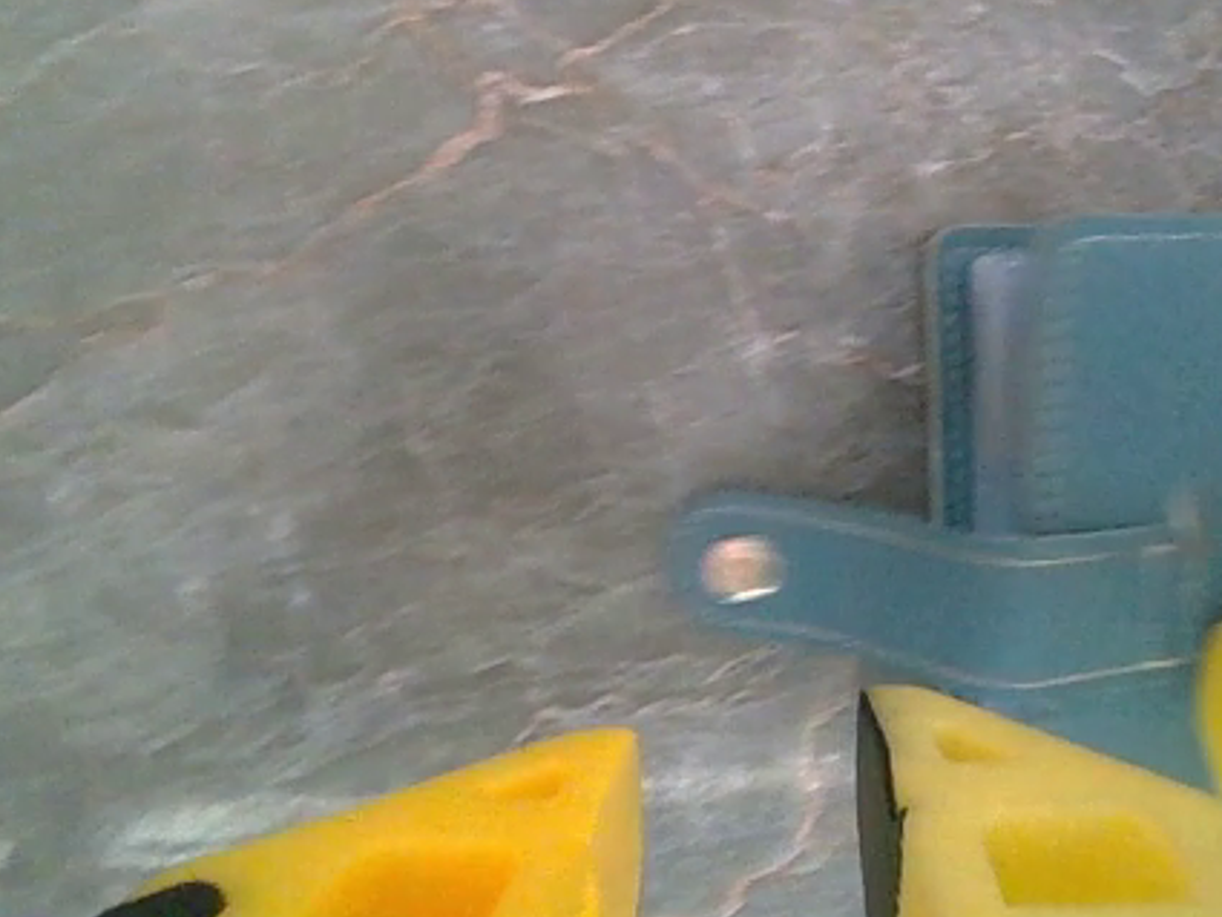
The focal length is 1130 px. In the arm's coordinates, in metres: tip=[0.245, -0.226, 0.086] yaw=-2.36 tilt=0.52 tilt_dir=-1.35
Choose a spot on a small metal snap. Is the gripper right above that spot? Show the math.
Small metal snap: at (743, 564)
Where the gripper would land: (605, 559)
Offset right in the image: about 0.020 m
Offset up in the image: about -0.001 m
Image right, in the arm's axes = (cos(yaw), sin(yaw)) = (cos(-2.36), sin(-2.36)) = (-0.710, -0.704)
Image up, in the arm's axes = (-sin(yaw), cos(yaw)) = (0.704, -0.710)
Move = offset right * image right + offset up * image up = 0.020 * (-0.710, -0.704) + (-0.001) * (0.704, -0.710) = (-0.015, -0.013) m
New position = tip + move = (0.245, -0.226) + (-0.015, -0.013) = (0.230, -0.239) m
Distance to move = sqrt((-0.015)^2 + (-0.013)^2) = 0.01985 m
Lined up (within 0.02 m)? 0.01985 < 0.02, so yes
